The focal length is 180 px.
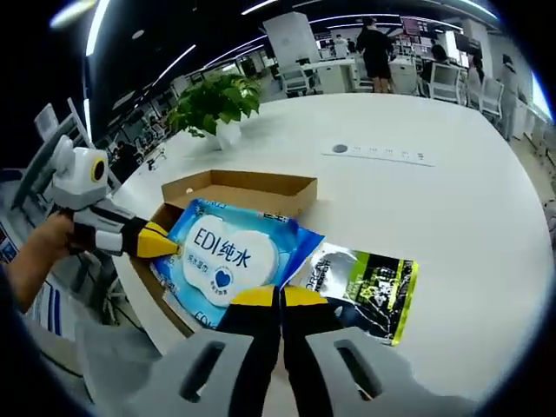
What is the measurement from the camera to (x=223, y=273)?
144 millimetres

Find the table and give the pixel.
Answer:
[452, 201]

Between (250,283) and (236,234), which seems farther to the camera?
(236,234)

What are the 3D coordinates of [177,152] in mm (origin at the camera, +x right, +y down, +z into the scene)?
(-619, -325, 971)

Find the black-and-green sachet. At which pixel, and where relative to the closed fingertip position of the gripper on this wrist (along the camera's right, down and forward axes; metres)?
(369,282), offset (0.111, 0.049, 0.081)

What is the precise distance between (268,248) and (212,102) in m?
0.589

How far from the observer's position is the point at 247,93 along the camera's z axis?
0.576 m

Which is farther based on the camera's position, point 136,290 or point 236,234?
point 136,290

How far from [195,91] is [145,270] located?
21.49 inches

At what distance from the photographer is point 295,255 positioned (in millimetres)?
128

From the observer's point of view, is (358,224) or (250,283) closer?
(250,283)

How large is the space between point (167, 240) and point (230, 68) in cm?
666.5

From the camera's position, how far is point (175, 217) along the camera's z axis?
0.376 m

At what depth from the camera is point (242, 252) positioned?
148 millimetres

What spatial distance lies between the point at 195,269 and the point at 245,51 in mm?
6612

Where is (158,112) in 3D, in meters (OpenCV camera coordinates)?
(-4.144, -3.207, 4.730)

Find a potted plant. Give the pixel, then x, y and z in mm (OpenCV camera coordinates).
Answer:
[213, 103], at (-224, -348, 532)

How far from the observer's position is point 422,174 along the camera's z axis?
296 millimetres

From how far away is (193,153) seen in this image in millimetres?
818

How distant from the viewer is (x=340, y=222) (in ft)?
0.965
